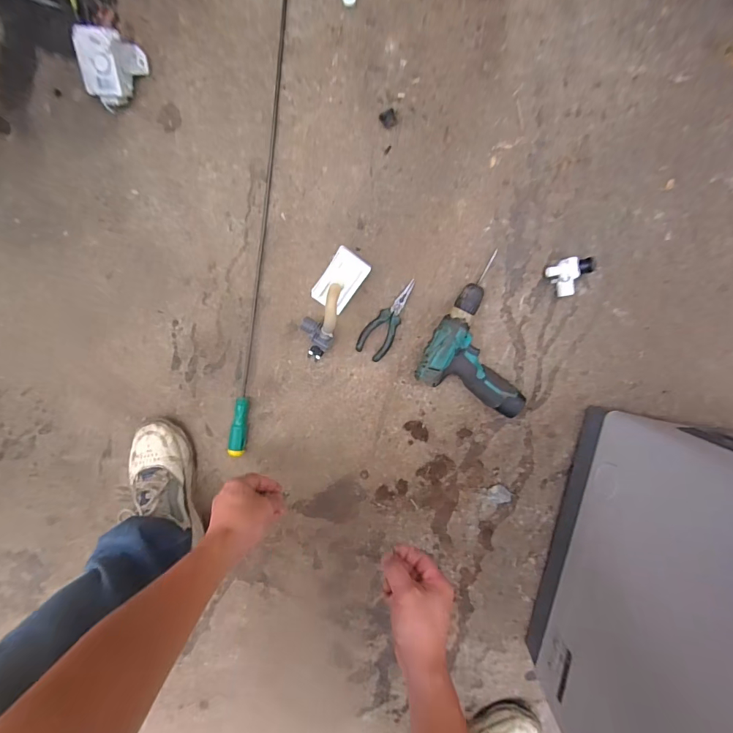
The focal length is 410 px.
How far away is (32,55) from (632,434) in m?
1.128

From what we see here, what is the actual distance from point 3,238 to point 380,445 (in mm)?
788

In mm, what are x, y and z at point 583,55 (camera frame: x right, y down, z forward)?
(344, -493, 654)

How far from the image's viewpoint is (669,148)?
679 mm

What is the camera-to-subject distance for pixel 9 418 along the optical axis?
797 mm

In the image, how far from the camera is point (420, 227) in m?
0.708

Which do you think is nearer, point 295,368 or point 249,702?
point 295,368

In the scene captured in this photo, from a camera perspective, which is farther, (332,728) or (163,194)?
(332,728)

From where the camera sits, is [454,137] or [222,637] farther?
[222,637]

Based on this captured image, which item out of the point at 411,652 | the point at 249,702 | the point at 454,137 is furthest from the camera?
the point at 249,702

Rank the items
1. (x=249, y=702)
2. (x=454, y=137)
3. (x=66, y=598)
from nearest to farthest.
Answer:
(x=66, y=598) < (x=454, y=137) < (x=249, y=702)

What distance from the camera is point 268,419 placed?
790 millimetres

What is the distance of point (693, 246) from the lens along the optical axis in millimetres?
723

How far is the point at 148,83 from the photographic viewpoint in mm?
663

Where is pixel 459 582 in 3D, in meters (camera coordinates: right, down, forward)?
(0.184, 0.427, 0.815)

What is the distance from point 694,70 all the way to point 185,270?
90.3 centimetres

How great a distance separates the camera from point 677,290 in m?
0.735

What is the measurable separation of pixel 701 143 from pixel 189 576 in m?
0.956

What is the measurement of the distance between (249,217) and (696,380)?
33.95 inches

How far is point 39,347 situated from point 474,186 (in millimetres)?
845

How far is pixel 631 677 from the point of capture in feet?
1.934

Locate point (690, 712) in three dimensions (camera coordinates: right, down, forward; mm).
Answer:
(410, 439, 522)

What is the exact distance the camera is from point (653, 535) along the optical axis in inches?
23.66
